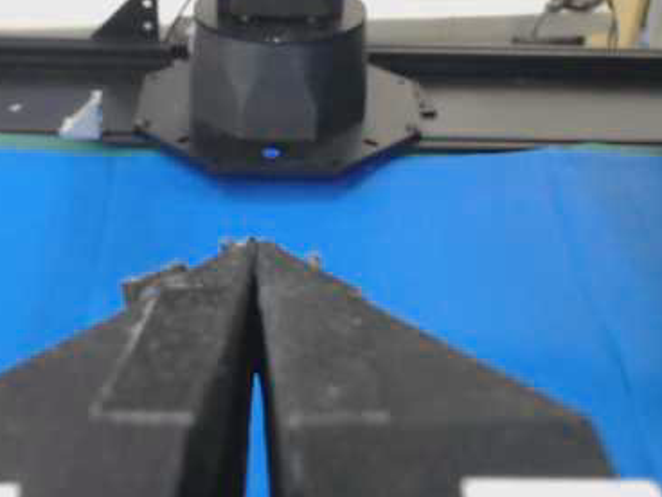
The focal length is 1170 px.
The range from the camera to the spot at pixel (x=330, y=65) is 0.775 meters.
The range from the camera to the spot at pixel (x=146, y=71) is 0.945 meters.
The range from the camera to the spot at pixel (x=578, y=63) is 0.961 meters.
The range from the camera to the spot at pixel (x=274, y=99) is 0.777 meters.
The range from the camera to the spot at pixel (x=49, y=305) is 0.650 meters.
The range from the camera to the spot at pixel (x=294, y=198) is 0.766 meters.
